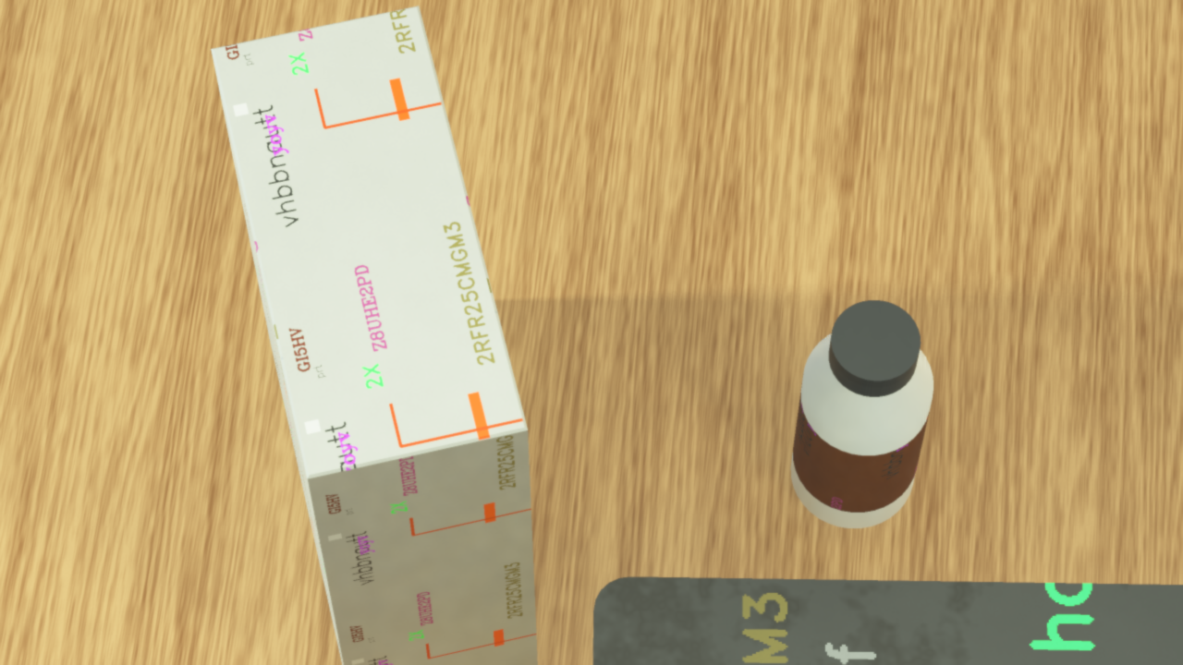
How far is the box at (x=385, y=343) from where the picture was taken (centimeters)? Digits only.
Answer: 99.7
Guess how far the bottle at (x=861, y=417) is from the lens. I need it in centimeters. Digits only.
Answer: 112.2
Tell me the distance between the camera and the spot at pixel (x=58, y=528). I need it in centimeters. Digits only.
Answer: 119.9
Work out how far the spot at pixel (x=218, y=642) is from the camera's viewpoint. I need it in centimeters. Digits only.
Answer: 118.0
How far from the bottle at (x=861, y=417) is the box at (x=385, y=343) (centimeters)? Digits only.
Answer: 19.9
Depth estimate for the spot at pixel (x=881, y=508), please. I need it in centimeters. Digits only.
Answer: 118.6
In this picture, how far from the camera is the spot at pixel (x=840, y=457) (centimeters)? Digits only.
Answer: 114.5
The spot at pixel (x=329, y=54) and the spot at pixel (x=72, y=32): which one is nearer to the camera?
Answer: spot at pixel (x=329, y=54)
